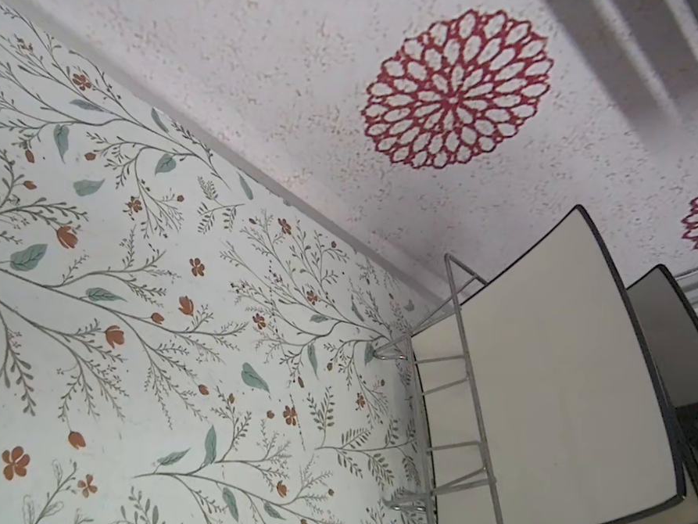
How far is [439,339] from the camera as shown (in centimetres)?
56.6

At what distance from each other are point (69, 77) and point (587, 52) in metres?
0.462

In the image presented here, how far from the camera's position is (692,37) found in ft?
1.876

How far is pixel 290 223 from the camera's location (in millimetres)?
565

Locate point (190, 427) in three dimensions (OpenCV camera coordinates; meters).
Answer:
(-0.114, 0.111, 0.354)

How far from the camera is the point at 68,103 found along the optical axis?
390mm

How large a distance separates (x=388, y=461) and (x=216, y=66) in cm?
39.6

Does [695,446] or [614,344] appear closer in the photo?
[614,344]

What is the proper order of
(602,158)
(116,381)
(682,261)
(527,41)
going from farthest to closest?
(682,261) → (602,158) → (527,41) → (116,381)

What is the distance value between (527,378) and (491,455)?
6.5 centimetres

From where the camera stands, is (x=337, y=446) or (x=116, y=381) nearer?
(x=116, y=381)

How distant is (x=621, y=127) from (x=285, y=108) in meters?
0.342

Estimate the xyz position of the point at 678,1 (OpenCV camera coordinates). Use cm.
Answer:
(25.7, -19.6, 54.3)

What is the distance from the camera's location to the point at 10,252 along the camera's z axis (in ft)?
0.977

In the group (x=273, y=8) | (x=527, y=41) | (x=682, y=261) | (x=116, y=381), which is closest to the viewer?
(x=116, y=381)

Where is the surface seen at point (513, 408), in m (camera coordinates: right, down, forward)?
(0.124, 0.113, 0.465)

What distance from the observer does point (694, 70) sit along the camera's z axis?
0.597 meters

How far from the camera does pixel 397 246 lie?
2.446 feet

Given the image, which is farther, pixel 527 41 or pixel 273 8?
pixel 527 41

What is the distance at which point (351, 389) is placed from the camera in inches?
20.76

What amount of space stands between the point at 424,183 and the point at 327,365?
0.255m

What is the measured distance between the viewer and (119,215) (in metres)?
0.382

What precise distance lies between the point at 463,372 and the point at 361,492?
0.142 m
